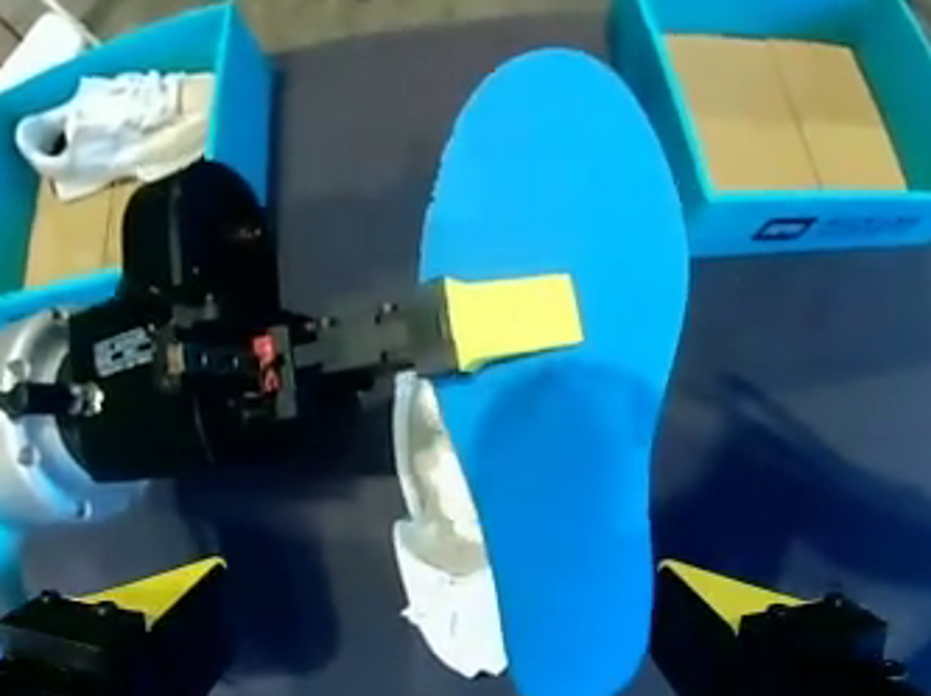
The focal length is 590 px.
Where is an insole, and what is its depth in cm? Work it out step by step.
Location: (552, 180)
Endpoints: (436, 396), (669, 365)
Size in pixels = sqrt((669 - 436)^2 + (396 - 365)^2) = 235 px
Actual size ≈ 7.5 cm
Depth = focal length * actual size / size in pixels = 590 * 7.5 / 235 = 18.8 cm
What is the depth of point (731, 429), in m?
0.52
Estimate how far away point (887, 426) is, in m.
0.50
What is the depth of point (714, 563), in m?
0.50
